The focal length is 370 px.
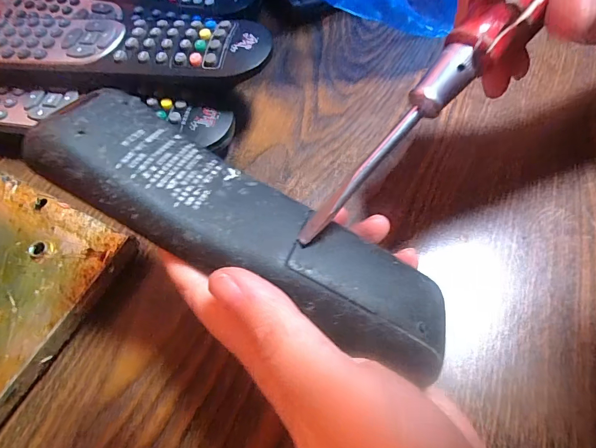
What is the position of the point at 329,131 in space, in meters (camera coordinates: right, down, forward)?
(0.020, -0.058, 0.233)

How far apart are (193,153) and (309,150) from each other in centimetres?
10.5

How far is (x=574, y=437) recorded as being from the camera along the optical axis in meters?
0.154

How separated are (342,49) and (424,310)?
0.691 ft

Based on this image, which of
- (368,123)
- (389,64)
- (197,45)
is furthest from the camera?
(389,64)

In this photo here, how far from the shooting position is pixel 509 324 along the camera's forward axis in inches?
6.98

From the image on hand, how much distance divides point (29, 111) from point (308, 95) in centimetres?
16.5

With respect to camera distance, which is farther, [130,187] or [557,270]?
[557,270]

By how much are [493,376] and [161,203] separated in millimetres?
157

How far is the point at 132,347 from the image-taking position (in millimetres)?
173

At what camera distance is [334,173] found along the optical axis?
0.219 metres

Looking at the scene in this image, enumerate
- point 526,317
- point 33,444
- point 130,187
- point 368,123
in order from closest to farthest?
1. point 130,187
2. point 33,444
3. point 526,317
4. point 368,123

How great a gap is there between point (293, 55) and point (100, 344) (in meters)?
0.217

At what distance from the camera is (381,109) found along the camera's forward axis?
0.243 metres

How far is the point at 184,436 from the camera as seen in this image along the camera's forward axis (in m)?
0.155

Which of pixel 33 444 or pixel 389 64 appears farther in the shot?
pixel 389 64

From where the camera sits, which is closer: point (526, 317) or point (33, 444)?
point (33, 444)

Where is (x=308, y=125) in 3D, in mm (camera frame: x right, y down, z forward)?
(6, -62, 237)

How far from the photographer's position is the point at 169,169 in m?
0.125

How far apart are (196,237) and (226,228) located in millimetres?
10

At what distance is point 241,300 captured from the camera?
0.337 ft

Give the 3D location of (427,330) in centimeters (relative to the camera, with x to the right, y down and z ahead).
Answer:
(4.4, 3.6, 12.6)

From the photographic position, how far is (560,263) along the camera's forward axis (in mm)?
191
